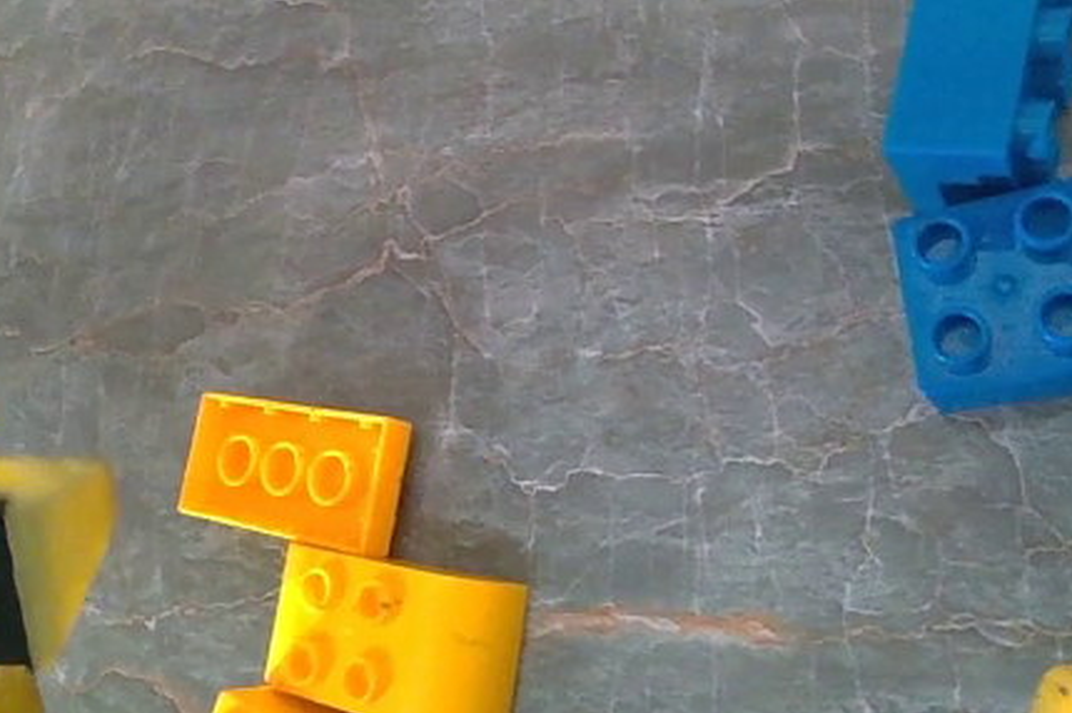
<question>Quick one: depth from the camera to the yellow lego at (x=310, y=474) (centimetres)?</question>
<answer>23.3 centimetres</answer>
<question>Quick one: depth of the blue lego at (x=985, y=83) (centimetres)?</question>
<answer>15.4 centimetres</answer>
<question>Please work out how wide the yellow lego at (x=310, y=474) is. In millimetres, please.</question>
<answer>32 millimetres</answer>
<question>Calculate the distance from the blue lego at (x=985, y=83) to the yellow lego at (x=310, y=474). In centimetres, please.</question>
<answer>16.5 centimetres</answer>
